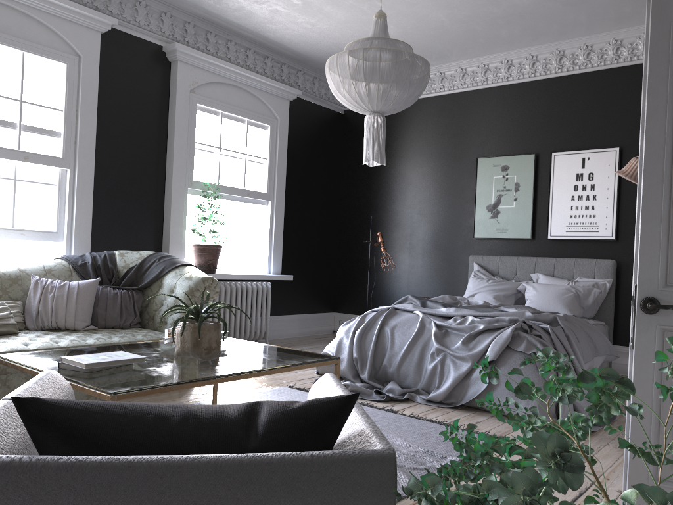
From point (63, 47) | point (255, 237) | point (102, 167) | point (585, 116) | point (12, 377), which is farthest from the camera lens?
point (255, 237)

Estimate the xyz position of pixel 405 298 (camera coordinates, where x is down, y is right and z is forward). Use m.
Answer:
(0.35, 0.72, 6.03)

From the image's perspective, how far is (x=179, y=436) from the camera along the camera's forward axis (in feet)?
3.38

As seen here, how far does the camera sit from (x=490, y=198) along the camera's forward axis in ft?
24.9

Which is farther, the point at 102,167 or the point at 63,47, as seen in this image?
the point at 102,167

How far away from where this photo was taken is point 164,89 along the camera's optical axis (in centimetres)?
663

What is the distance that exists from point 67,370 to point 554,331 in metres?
3.68

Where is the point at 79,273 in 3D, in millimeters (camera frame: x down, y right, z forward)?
(81, -2289, 5184)

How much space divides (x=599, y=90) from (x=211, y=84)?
4.60m

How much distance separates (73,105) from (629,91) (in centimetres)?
600

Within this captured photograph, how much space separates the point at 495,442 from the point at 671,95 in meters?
1.99

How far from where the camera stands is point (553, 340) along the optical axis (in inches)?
185

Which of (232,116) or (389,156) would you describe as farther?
(389,156)

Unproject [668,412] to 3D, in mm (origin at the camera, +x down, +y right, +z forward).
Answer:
(653, 1459, 2564)

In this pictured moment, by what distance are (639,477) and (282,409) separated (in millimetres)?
2171

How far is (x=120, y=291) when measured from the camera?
16.9 feet

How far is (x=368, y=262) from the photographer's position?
8.84 metres

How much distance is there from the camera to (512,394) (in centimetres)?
436

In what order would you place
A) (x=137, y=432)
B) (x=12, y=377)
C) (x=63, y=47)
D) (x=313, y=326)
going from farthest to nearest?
1. (x=313, y=326)
2. (x=63, y=47)
3. (x=12, y=377)
4. (x=137, y=432)

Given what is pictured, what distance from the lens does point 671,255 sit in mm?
2569

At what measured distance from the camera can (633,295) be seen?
263 centimetres

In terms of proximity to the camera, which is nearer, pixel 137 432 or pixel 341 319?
pixel 137 432

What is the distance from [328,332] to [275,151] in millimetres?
2925
